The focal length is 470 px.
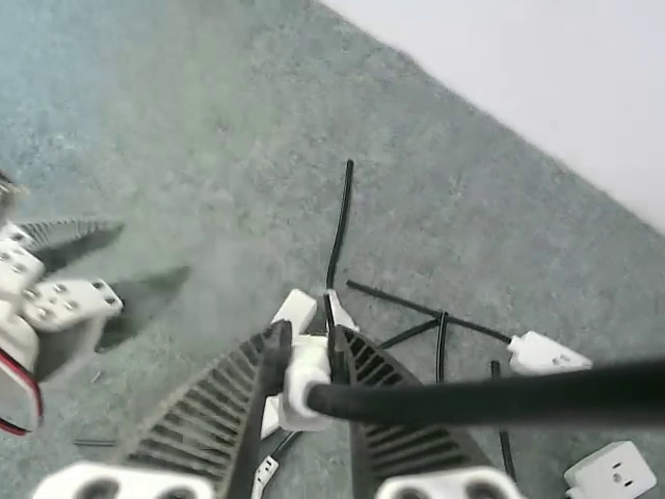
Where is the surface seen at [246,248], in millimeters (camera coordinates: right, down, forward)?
(-77, -1, 373)

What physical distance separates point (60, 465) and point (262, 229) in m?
0.209

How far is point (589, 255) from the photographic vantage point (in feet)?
1.296

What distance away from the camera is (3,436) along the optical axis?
0.983 feet

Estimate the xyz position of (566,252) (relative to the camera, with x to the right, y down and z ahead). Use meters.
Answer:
(0.188, 0.002, 0.395)

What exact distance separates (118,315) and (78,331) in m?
0.019

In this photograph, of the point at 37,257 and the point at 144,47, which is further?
the point at 144,47

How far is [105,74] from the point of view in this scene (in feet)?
1.453

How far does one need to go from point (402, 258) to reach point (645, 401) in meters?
0.341

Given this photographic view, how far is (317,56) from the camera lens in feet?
1.562

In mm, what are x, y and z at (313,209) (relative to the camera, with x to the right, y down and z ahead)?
(-25, -34, 395)

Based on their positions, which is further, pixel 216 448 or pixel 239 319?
pixel 239 319

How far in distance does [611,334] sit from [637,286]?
0.172 ft

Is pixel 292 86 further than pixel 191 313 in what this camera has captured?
Yes

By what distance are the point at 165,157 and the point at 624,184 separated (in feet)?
1.313

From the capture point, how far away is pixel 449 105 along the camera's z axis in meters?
0.460

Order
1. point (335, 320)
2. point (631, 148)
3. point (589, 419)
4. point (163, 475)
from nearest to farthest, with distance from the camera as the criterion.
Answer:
1. point (589, 419)
2. point (163, 475)
3. point (335, 320)
4. point (631, 148)

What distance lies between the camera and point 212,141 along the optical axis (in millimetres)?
418

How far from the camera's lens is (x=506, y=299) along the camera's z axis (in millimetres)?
371

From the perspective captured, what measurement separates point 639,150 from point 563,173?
6.3 cm

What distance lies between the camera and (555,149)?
1.426ft

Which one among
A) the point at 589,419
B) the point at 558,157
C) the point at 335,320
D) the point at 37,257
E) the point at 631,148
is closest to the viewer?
the point at 589,419

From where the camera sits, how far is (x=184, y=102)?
43.6cm
